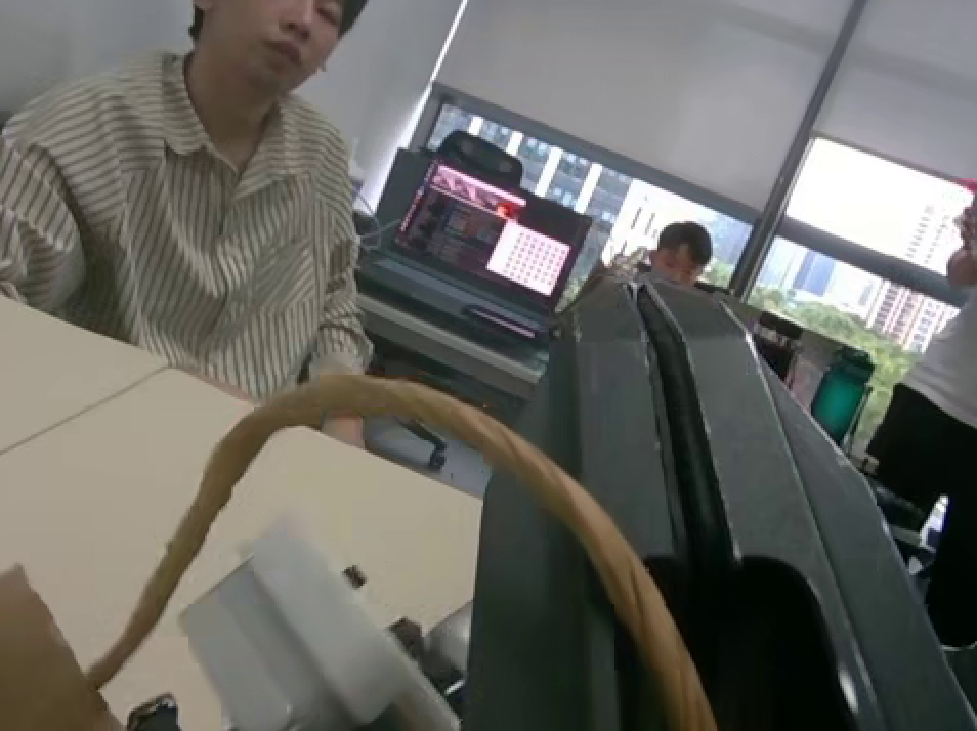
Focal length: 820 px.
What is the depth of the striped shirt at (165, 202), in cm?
100.6
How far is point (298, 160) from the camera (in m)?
1.060
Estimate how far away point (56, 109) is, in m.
0.942
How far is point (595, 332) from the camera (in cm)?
7.8
